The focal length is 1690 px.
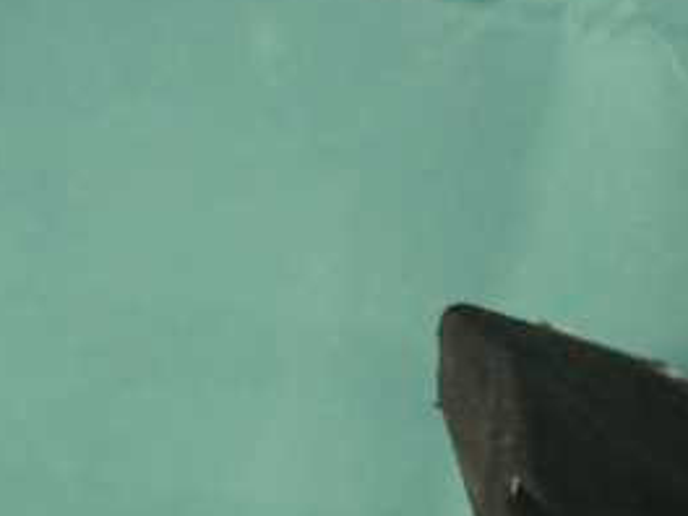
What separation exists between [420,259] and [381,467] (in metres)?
0.053

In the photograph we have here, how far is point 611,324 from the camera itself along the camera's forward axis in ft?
1.312

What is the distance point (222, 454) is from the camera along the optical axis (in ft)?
1.326

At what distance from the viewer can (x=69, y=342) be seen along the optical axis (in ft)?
1.291

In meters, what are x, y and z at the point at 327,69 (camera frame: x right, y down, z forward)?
(-0.004, -0.042, 0.378)

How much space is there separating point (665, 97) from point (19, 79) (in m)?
0.143

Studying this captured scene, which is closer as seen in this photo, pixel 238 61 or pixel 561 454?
pixel 561 454

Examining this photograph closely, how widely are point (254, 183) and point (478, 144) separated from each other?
51mm

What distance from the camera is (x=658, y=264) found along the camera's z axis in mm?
396

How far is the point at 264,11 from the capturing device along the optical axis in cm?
37.4

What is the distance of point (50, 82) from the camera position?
0.375 m

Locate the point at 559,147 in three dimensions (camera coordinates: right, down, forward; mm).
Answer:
(48, -25, 387)

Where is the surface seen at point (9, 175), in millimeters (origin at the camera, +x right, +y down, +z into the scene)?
(-76, -19, 381)

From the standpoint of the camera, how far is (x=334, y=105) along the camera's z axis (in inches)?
15.00

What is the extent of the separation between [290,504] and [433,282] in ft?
0.213

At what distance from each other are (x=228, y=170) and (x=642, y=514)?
0.899 feet

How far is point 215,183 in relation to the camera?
384 millimetres

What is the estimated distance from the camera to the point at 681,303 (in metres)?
0.399

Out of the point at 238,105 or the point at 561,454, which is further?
the point at 238,105

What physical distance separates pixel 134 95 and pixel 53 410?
7.9cm
